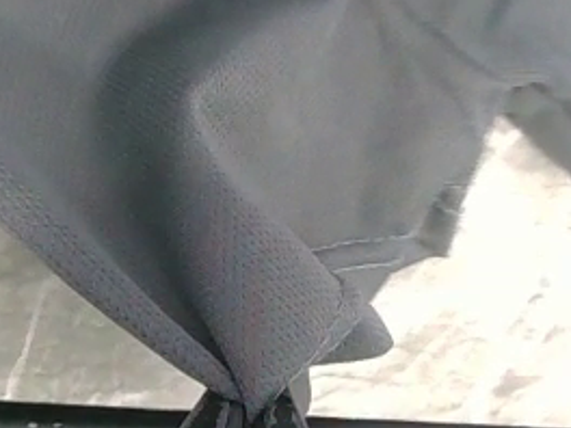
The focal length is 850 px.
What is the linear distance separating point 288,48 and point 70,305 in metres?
0.079

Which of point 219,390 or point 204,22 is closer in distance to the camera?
point 219,390

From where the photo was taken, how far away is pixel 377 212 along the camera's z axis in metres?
0.219

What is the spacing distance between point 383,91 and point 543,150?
0.186 ft

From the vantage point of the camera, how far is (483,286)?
25.1 cm

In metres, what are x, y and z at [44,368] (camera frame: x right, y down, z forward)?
(-0.060, 0.038, 0.207)

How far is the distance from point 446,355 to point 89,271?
0.123 metres

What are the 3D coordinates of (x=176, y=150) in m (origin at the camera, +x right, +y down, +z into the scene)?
(-0.023, -0.013, 0.178)

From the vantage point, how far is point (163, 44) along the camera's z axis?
0.180 m

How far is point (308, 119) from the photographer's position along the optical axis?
0.659 feet

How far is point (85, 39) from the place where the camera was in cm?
17.6

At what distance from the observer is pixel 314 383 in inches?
9.62

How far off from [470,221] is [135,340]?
0.319 ft

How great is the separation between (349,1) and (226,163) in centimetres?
4.7

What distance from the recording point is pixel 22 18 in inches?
6.69

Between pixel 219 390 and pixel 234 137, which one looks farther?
pixel 234 137

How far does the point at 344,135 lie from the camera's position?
208 mm

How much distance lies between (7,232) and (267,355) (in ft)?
0.242

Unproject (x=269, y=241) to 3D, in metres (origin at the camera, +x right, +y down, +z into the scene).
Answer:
(-0.003, 0.005, 0.156)

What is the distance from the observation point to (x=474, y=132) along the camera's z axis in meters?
0.218
